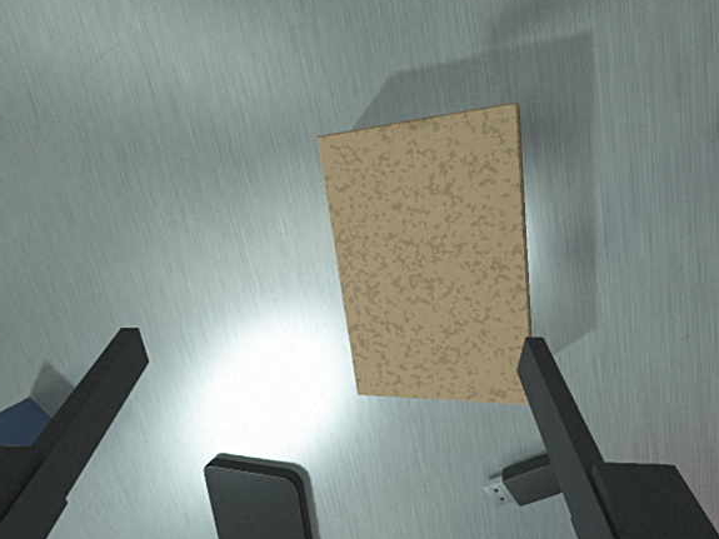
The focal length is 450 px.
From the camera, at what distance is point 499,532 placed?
23.6cm

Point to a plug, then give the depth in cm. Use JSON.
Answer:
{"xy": [524, 483], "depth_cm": 21.3}

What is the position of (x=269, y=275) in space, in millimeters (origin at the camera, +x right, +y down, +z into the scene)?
(-48, 3, 243)

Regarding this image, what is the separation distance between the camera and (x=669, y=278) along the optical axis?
0.179 m

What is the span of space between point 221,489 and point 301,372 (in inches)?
4.18

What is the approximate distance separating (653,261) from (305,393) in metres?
0.180

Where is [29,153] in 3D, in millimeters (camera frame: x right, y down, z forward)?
(-203, -71, 279)

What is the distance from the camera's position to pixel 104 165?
261mm

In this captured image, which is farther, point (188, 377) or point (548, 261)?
point (188, 377)

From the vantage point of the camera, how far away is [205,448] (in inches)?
11.61

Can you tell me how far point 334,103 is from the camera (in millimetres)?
206

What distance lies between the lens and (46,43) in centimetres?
25.2

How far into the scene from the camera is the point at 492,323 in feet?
0.573

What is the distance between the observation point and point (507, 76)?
0.180m

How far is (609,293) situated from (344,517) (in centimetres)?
19.6

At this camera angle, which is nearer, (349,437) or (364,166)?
(364,166)

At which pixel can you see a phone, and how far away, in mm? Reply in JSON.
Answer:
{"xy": [260, 518], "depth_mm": 283}

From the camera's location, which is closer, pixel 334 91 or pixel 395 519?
pixel 334 91

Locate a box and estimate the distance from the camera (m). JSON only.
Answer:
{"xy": [433, 253], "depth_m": 0.175}

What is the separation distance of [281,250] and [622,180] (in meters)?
0.156
